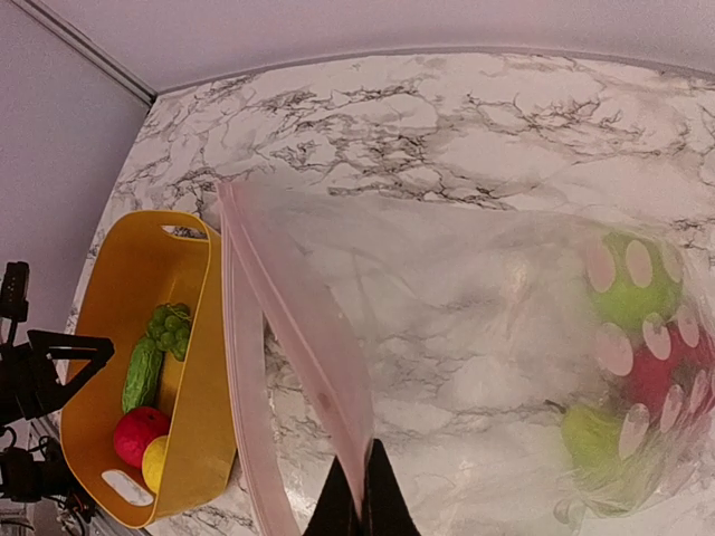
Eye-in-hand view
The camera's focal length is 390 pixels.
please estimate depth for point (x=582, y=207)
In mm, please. 302 millimetres
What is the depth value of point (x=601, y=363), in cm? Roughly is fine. 26 centimetres
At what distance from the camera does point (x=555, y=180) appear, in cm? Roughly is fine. 32 centimetres
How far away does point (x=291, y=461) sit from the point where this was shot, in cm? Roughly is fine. 34 centimetres
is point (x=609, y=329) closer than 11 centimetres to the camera no
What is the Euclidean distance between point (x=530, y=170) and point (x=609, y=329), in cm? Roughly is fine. 16 centimetres
